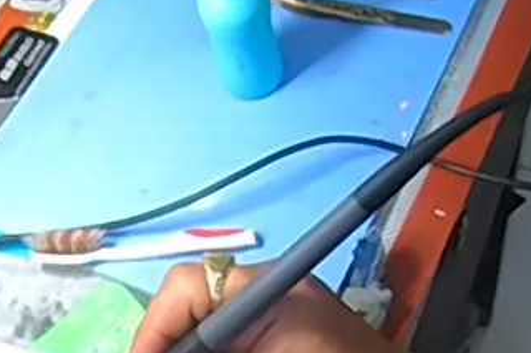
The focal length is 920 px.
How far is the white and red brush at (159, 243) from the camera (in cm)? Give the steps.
Edge pixels: (31, 257), (260, 236)
Physical size across the view ≈ 11.1 cm
Size in the image = √((260 - 31)² + (257 - 236)²) = 230 px
Depth = focal length × physical size / size in the image = 920 × 11.1 / 230 = 44.4 cm
